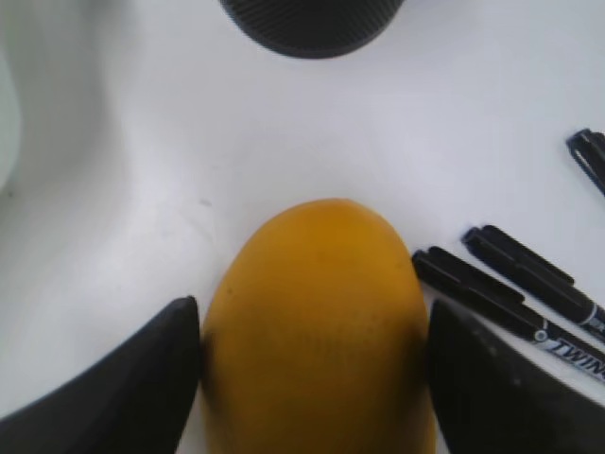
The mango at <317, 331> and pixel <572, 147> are 13.1 centimetres apart.
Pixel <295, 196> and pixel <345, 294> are 6.1 centimetres apart.
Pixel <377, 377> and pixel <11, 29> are 15.9 centimetres apart.
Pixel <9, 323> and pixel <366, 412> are 11.5 centimetres apart.
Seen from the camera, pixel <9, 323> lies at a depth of 14.7 centimetres.
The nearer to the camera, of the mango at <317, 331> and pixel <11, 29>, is the mango at <317, 331>.
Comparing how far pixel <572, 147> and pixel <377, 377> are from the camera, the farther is pixel <572, 147>.
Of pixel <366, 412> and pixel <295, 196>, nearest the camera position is pixel <366, 412>.
